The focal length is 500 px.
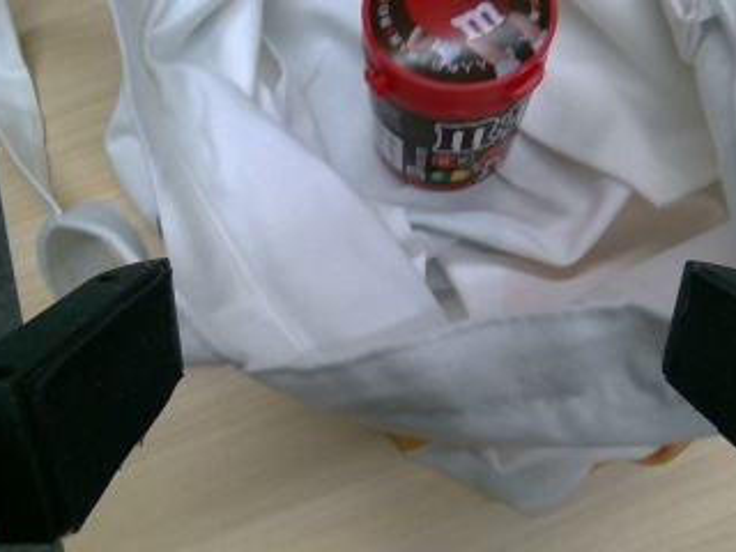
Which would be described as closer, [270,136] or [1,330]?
[270,136]

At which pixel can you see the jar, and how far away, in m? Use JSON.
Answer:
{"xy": [456, 88], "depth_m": 0.155}

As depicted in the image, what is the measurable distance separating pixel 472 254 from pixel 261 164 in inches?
3.35

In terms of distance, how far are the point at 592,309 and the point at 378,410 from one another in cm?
5.9

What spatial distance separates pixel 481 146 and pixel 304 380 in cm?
11.4

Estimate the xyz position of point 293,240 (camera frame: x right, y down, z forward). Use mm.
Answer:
(-24, -12, 165)

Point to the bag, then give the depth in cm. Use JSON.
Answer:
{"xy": [336, 265], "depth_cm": 16.1}

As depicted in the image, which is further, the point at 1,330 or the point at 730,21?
the point at 1,330

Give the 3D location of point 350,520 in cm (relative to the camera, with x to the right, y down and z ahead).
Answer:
(-0.7, 9.7, 19.7)

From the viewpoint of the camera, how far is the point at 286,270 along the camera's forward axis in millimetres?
163

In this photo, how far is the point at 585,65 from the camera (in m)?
0.227

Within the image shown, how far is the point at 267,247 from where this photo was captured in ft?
0.544

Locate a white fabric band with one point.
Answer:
(497, 373)

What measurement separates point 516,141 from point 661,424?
15.0 centimetres

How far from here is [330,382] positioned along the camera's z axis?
12.5 centimetres

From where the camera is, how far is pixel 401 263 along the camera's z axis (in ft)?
0.540

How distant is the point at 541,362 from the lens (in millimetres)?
116

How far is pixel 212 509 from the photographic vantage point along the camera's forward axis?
20.4 cm

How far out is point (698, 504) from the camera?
0.183 m
